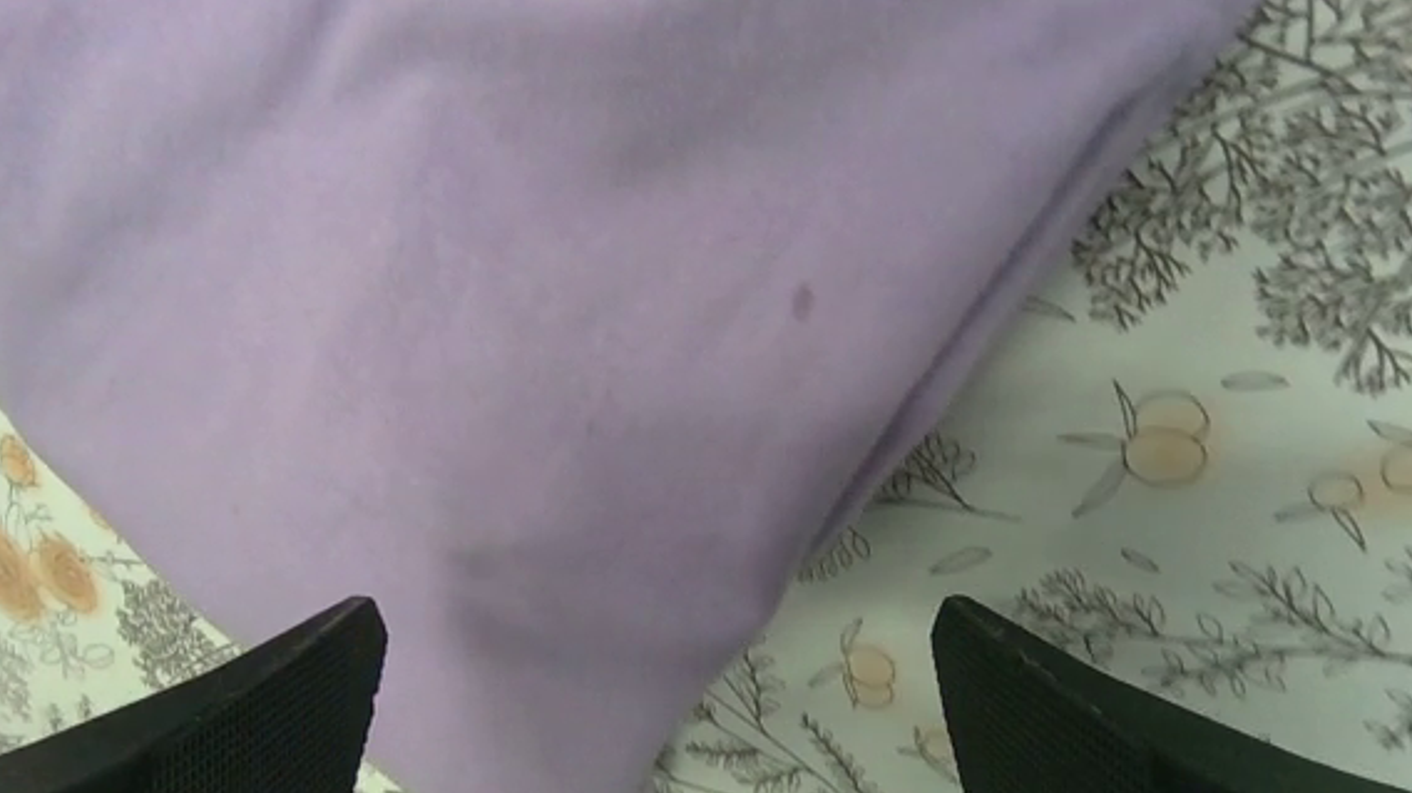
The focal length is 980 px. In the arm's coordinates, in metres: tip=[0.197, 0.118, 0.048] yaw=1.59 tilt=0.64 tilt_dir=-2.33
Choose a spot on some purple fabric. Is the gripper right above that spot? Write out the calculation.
Purple fabric: pixel (490, 259)
Spot straight below the gripper: (698, 579)
Error right in the picture ≈ -0.038 m
Error up in the picture ≈ 0.049 m
Picture right, in the arm's axes = (cos(yaw), sin(yaw)) = (cos(1.59), sin(1.59)) = (-0.019, 1.000)
Picture up, in the arm's axes = (-sin(yaw), cos(yaw)) = (-1.000, -0.019)
Move = error right × picture right + error up × picture up = -0.038 × (-0.019, 1.000) + 0.049 × (-1.000, -0.019) = (-0.048, -0.039) m
New position = tip + move = (0.197, 0.118) + (-0.048, -0.039) = (0.149, 0.079) m
Length of the move = √((-0.048)² + (-0.039)²) = 0.062 m
Lined up (within 0.02 m)? 0.062 ≥ 0.02, so no
